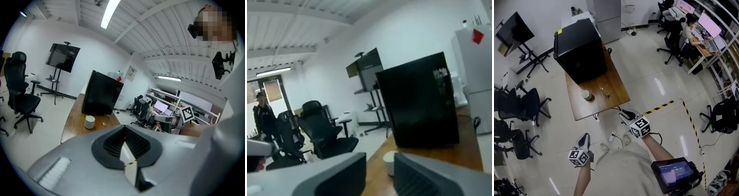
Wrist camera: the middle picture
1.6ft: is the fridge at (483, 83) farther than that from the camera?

yes

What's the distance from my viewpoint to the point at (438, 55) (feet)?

1.5ft

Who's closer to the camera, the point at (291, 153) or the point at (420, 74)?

the point at (420, 74)

